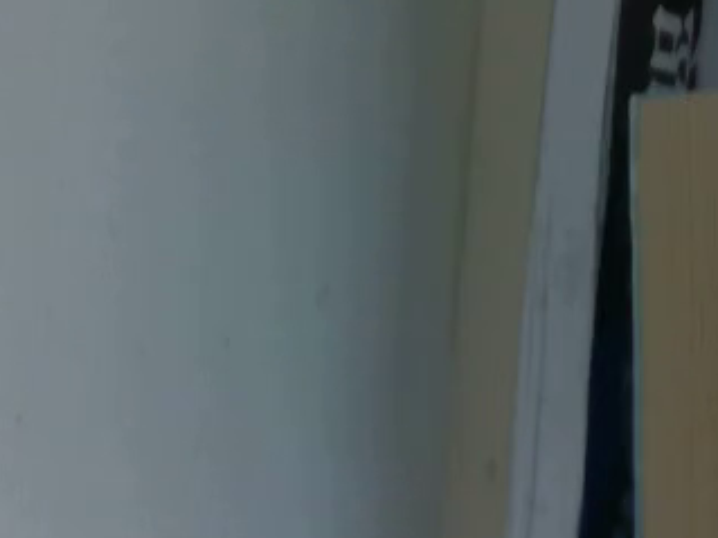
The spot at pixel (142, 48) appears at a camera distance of 257 mm.
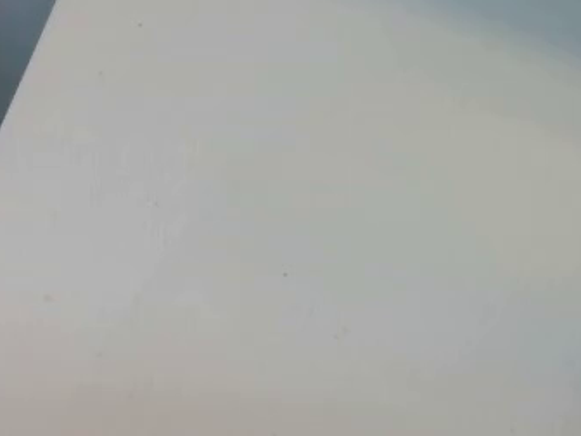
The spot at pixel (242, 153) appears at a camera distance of 396 mm.
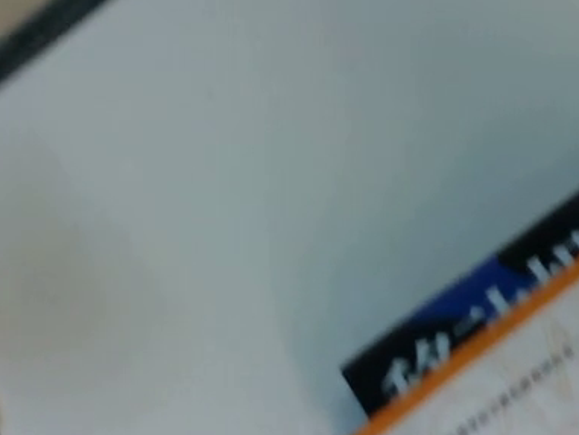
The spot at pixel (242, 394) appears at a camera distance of 412 mm.
